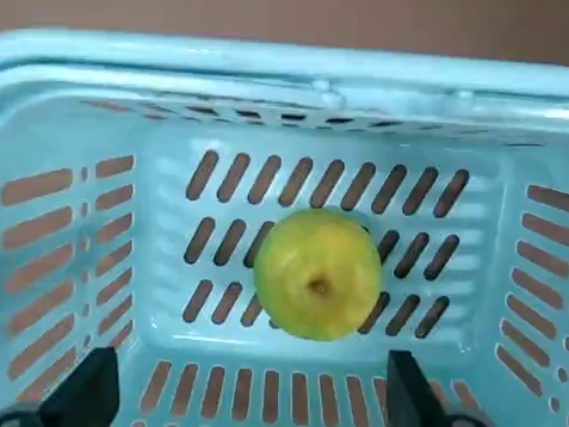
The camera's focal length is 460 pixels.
1. Which has the lower depth value, the spot at column 517, row 304 or the light blue basket seen at column 255, row 57?
[A] the light blue basket seen at column 255, row 57 [B] the spot at column 517, row 304
A
2. Distance from camera: which is greater, the spot at column 217, row 270 or the green apple seen at column 316, row 276?
[A] the spot at column 217, row 270 [B] the green apple seen at column 316, row 276
A
3. How much farther into the scene does the spot at column 54, row 174 lie than the spot at column 246, row 76?
[A] 6.8 cm [B] 4.6 cm [C] 9.9 cm
A
4. How far away from the viewer does the spot at column 413, row 11 sit?
[A] 119.0 cm [B] 30.1 cm [C] 236.7 cm [D] 59.9 cm
B
